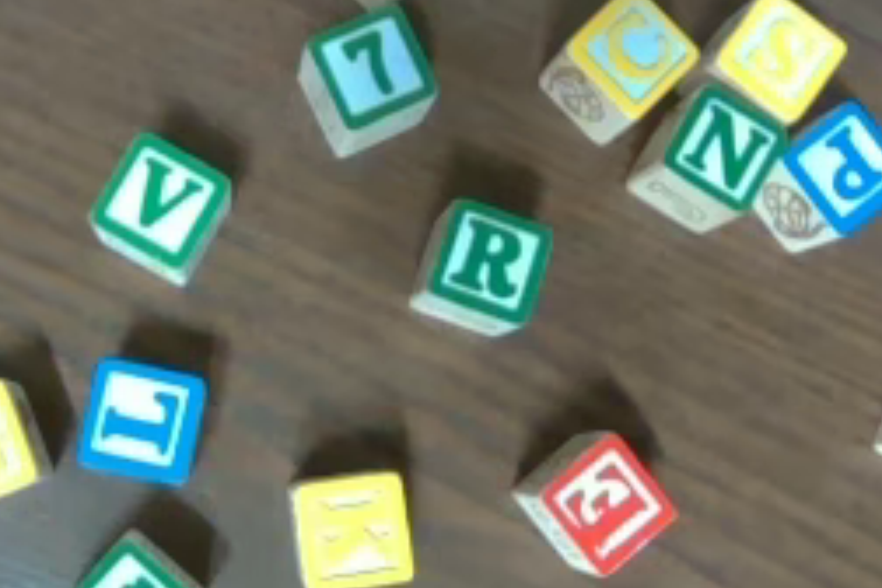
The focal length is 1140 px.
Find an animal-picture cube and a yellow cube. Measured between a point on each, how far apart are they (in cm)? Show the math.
Animal-picture cube: pixel (628, 61), depth ≈ 32.8 cm
Yellow cube: pixel (355, 537), depth ≈ 31.4 cm
Offset across the image ≈ 15.7 cm
Depth offset = 32.8 - 31.4 = 1.4 cm
Distance = √(offset across the image² + depth offset²) = √(15.7² + 1.4²) = 15.8 cm
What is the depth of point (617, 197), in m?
0.356
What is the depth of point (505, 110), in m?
0.356
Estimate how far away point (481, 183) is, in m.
0.354
